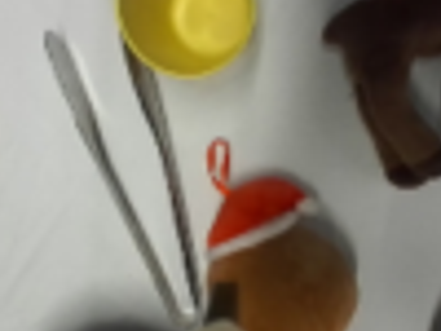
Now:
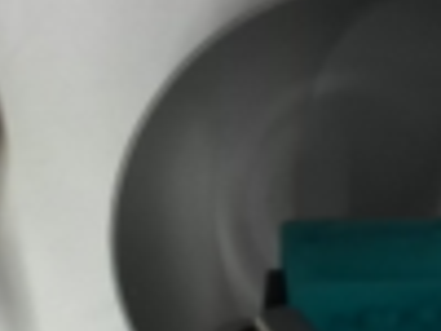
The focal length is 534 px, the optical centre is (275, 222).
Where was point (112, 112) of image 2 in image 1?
[413, 285]
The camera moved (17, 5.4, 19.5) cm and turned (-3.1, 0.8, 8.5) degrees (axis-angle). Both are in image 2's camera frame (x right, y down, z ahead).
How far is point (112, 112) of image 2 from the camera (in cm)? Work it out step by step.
Match in image 1: (413, 285)
Lens distortion: small
With the camera's turn undone = (413, 285) rotated by (3.1, -0.8, -8.5) degrees = (410, 235)
Disparity in x = 410 − 112 = 298 px
Pixels from centre = 410 − 275 = 135 px
Depth = (focal length × move right − pixels from centre × move ahead) ÷ disparity = (534 × 17 − 135 × 19.5) ÷ 298 = (9078 − 2632.5) ÷ 298 = 6445.5 ÷ 298 = 21.6 cm
